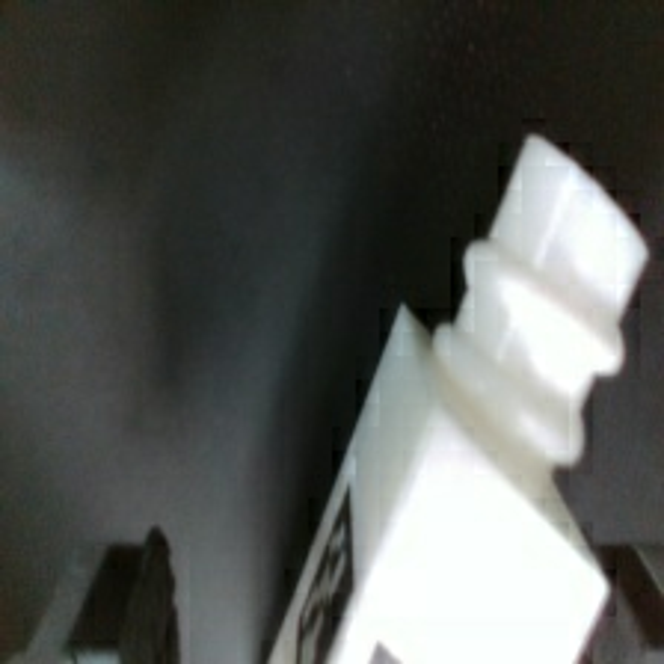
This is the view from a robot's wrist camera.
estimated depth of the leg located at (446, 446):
0.070m.
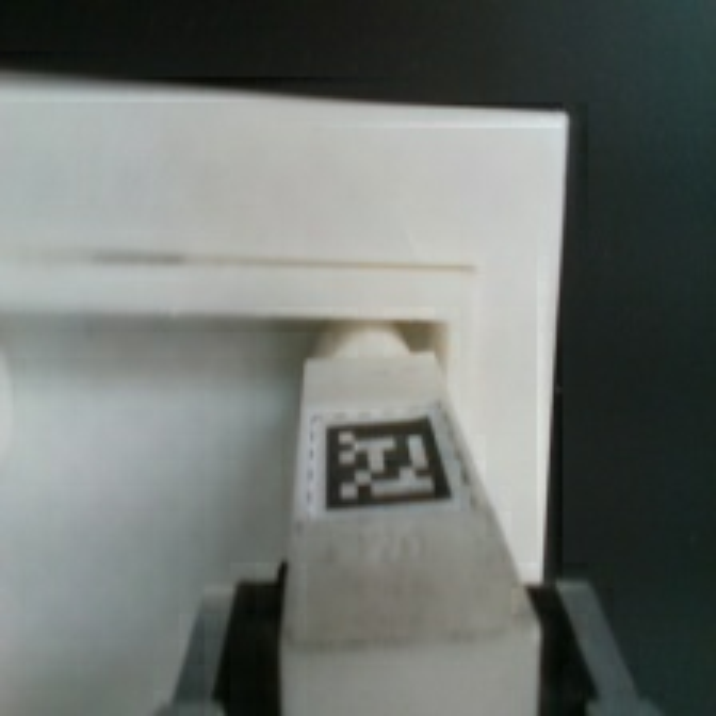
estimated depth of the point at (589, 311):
0.154m.
